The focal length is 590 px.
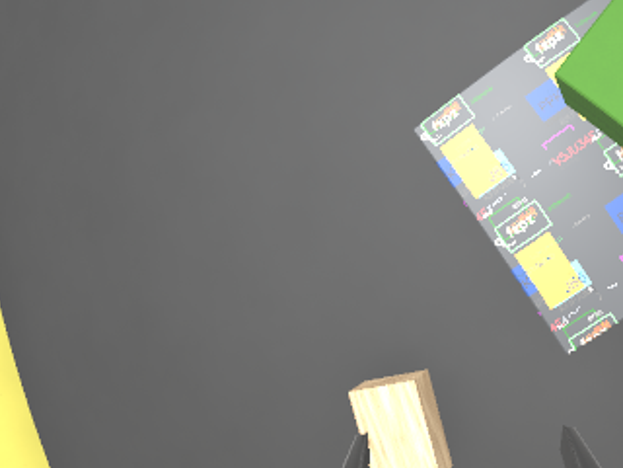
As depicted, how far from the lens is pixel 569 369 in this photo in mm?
278

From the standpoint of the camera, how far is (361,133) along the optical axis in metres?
0.330

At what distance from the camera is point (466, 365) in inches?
11.99

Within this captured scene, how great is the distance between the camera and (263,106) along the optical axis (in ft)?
1.182

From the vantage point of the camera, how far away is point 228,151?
14.70 inches

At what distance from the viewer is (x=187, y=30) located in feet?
1.276

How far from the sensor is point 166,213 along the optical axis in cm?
40.0

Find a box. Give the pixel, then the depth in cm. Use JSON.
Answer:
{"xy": [610, 205], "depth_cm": 19.9}

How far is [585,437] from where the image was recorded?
27.3 cm
